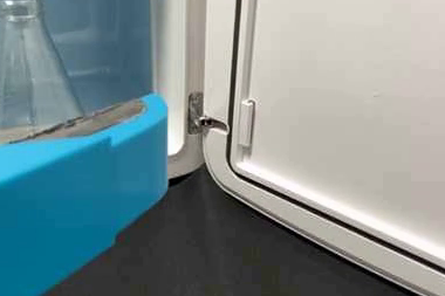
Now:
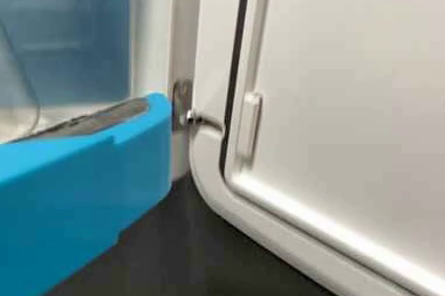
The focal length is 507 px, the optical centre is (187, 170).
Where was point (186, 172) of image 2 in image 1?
[202, 164]
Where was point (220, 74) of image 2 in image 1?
[223, 86]
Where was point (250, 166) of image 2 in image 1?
[249, 154]
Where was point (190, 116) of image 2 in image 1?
[202, 120]
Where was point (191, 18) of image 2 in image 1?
[200, 46]
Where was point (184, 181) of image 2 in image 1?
[201, 172]
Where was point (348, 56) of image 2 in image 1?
[310, 68]
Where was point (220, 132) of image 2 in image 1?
[226, 130]
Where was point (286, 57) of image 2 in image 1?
[269, 71]
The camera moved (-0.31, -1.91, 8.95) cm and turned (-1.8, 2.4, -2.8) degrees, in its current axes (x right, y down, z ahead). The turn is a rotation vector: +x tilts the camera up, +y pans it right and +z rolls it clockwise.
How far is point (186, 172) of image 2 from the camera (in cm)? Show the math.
Same point in image 1: (202, 164)
Lens distortion: small
With the camera's turn undone = (202, 164) rotated by (1.8, -2.4, 2.8) degrees = (181, 148)
Shift in y = 148 − 172 = -24 px
Pixels from centre = 148 − 170 = -22 px
Depth = (focal length × move down − pixels from centre × move ahead) ÷ shift = (507 × (-1.91) − (-22) × 8.95) ÷ (-24) = (-968.37 − (-196.9)) ÷ (-24) = -771.47 ÷ (-24) = 32.1 cm
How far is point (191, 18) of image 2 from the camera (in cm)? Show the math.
Same point in image 1: (200, 46)
Lens distortion: small
With the camera's turn undone = (200, 46) rotated by (1.8, -2.4, 2.8) degrees = (185, 29)
Shift in y = 29 − 18 = 11 px
Pixels from centre = 29 − 170 = -141 px
Depth = (focal length × move down − pixels from centre × move ahead) ÷ shift = (507 × (-1.91) − (-141) × 8.95) ÷ 11 = (-968.37 − (-1261.95)) ÷ 11 = 293.58 ÷ 11 = 26.7 cm
